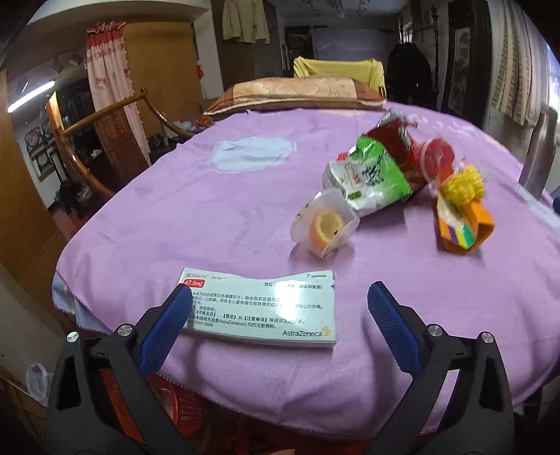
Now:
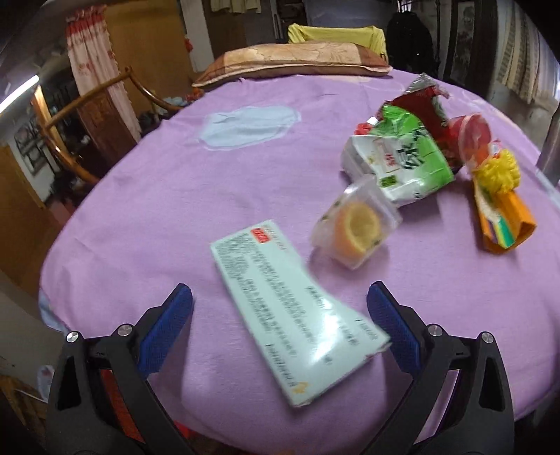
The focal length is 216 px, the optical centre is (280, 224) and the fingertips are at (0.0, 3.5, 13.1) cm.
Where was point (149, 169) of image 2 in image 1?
[167, 183]
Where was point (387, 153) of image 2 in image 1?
[354, 174]
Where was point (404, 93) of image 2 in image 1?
[377, 126]
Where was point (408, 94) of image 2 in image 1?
[380, 126]
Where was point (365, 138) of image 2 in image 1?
[339, 164]
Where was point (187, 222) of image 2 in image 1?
[199, 225]
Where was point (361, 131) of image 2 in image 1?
[341, 159]
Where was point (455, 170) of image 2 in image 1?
[416, 186]
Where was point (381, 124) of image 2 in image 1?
[354, 152]
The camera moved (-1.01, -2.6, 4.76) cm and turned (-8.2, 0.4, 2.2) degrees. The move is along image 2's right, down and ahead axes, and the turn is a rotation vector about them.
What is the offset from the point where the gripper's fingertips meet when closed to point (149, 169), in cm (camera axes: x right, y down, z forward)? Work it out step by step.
In image 1: (167, 183)
Lens distortion: too large to triangulate
Depth by eye ≈ 23.7 cm
Right of the camera ≈ -17.1 cm
Down from the camera ≈ -7.2 cm
From the fingertips = (right, down, depth) - fingertips = (-17.1, -7.2, 23.7) - (0.0, 3.5, 13.1) = (-17.1, -10.7, 10.6) cm
Is that point where the fingertips would close? no
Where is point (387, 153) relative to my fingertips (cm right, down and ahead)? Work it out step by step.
In image 1: (354, 174)
Lens distortion: too large to triangulate
Depth by eye ≈ 13.7 cm
Right of the camera ≈ 7.7 cm
Down from the camera ≈ -5.2 cm
From the fingertips = (right, down, depth) - fingertips = (7.7, -5.2, 13.7) - (0.0, 3.5, 13.1) = (7.7, -8.7, 0.6) cm
Is that point where the fingertips would close? no
